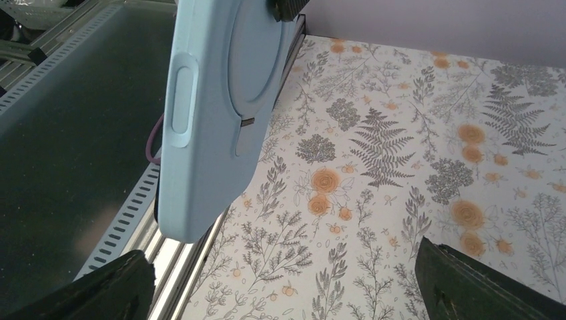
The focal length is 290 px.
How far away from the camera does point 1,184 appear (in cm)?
44.7

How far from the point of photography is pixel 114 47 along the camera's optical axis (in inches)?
25.10

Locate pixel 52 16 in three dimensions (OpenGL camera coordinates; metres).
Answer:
(-0.738, 0.466, -0.904)

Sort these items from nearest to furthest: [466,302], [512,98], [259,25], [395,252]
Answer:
[466,302] → [259,25] → [395,252] → [512,98]

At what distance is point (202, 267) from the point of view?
1.201 feet

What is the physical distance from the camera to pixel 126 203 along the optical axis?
0.418 meters

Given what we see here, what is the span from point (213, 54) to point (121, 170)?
44.3cm

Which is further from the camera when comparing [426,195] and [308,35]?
[308,35]

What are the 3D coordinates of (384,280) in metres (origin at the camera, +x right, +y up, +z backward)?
(0.122, -0.143, -0.345)

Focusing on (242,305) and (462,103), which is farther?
(462,103)

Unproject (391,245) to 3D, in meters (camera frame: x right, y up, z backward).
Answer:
(0.138, -0.107, -0.367)

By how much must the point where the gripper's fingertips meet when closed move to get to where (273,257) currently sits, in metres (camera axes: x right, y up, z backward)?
(-0.016, -0.088, -0.273)

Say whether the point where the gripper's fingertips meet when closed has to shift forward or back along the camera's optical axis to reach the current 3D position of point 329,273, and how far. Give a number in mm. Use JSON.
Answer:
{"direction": "forward", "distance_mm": 258}

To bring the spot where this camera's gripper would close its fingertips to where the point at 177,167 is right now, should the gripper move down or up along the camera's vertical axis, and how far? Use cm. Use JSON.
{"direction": "up", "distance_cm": 3.3}

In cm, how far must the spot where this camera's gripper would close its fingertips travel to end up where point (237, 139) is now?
5.1

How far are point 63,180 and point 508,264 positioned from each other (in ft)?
2.086

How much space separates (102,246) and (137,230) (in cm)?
4.9

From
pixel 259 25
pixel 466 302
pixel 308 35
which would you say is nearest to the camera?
pixel 466 302

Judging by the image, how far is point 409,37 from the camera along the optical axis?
0.607 metres

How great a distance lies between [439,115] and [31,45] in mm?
839

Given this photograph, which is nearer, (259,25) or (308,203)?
(259,25)

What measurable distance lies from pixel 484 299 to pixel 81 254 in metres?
0.455

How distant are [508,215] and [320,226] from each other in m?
0.253

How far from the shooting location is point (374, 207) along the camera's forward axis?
396mm

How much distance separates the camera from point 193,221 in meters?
0.100

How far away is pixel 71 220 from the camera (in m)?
0.407

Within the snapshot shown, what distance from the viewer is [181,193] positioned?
0.093m
